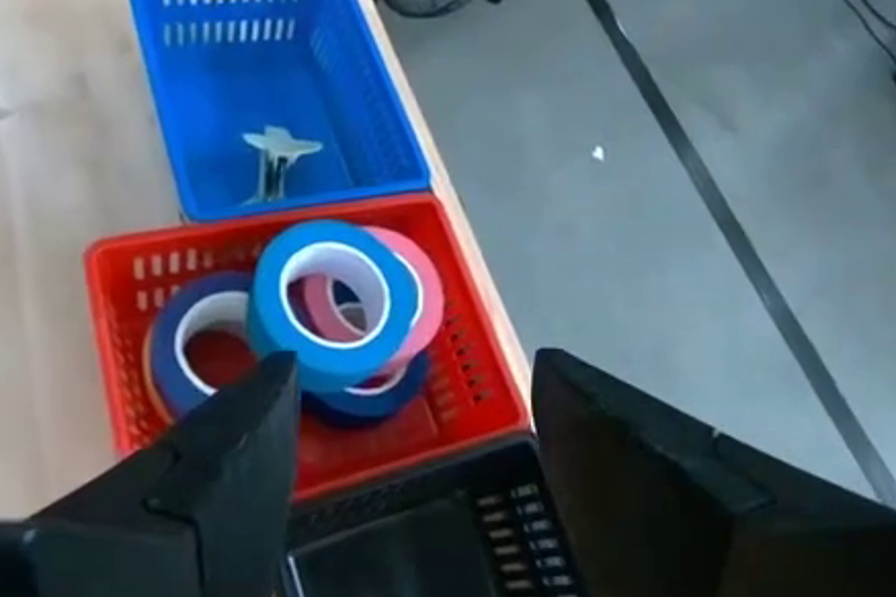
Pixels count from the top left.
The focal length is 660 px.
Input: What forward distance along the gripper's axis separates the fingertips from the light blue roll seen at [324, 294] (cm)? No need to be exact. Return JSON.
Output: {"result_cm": 14}
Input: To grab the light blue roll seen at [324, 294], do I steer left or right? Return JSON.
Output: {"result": "left"}
